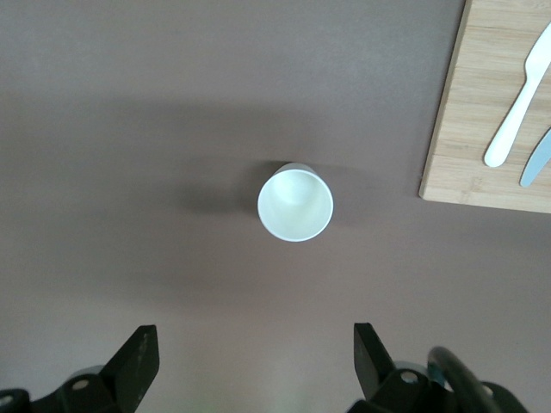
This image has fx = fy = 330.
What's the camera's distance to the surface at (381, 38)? 35.2 centimetres
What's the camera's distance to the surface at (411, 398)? 9.4 centimetres
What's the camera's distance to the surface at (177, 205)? 43.0 centimetres
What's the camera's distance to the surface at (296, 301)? 47.0 centimetres
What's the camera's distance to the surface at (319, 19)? 34.9 centimetres
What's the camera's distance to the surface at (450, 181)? 38.6 centimetres
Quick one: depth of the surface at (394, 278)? 44.9 centimetres
